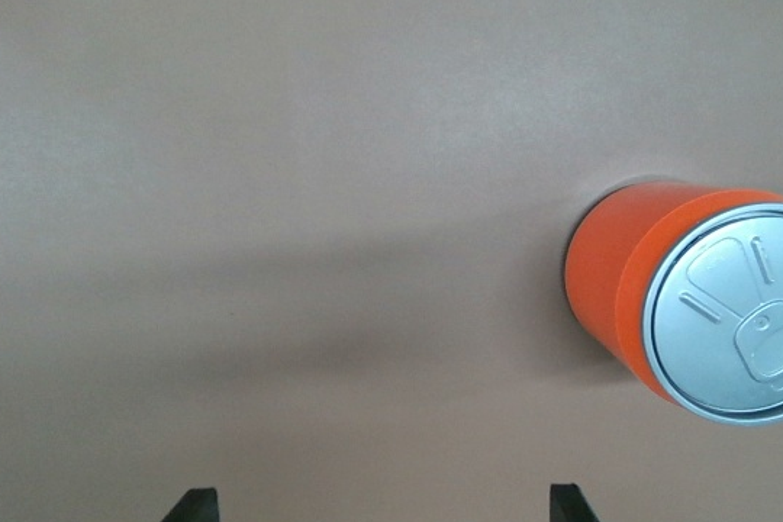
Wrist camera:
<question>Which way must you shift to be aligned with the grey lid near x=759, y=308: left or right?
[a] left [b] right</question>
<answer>b</answer>
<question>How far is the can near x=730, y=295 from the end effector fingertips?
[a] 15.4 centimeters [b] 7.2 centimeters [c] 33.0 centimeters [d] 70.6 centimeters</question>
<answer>c</answer>
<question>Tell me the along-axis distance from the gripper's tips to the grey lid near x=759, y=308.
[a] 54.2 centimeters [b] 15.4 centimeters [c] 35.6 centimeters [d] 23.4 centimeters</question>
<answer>d</answer>
